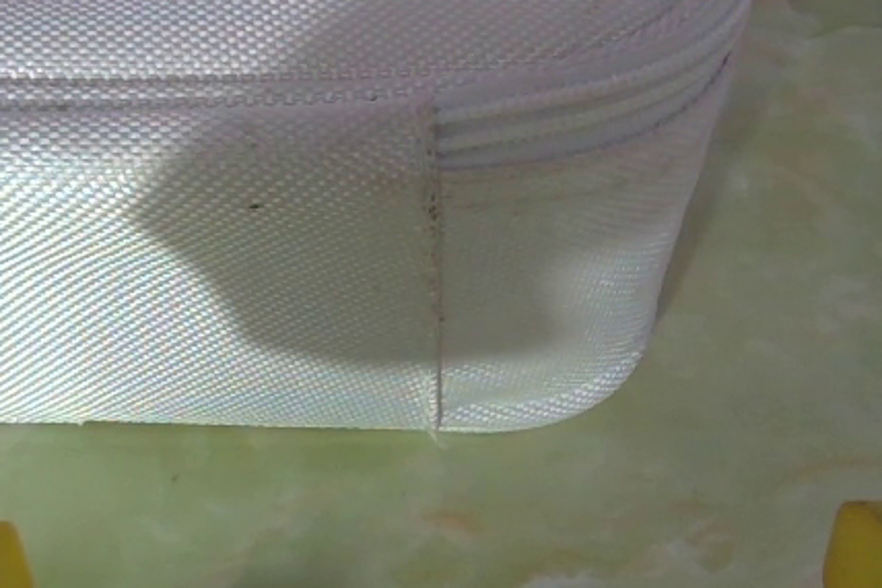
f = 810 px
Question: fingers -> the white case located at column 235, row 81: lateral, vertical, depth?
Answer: left: 25 mm; up: 46 mm; forward: 38 mm

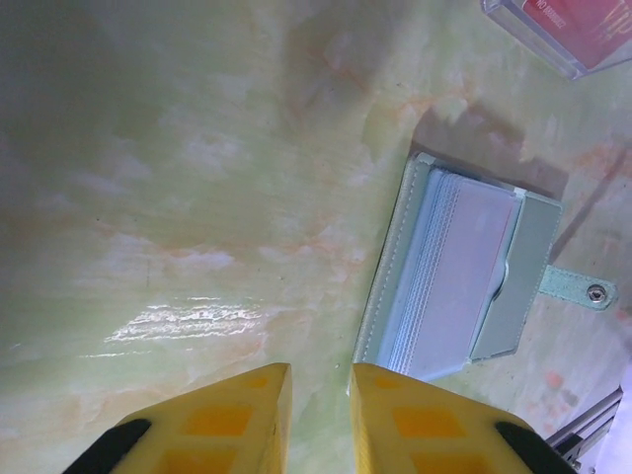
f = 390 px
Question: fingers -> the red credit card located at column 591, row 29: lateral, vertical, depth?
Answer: right: 129 mm; up: 69 mm; forward: 146 mm

